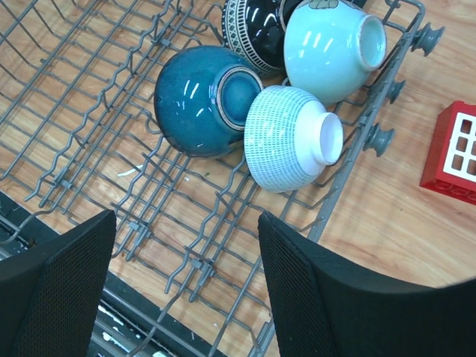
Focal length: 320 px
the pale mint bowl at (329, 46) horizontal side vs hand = right
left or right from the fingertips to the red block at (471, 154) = right
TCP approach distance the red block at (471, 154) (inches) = 5.8
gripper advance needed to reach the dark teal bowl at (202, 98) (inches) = 6.5
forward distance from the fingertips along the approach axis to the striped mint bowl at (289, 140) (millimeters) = 131
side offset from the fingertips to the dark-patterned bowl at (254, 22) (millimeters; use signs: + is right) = +64
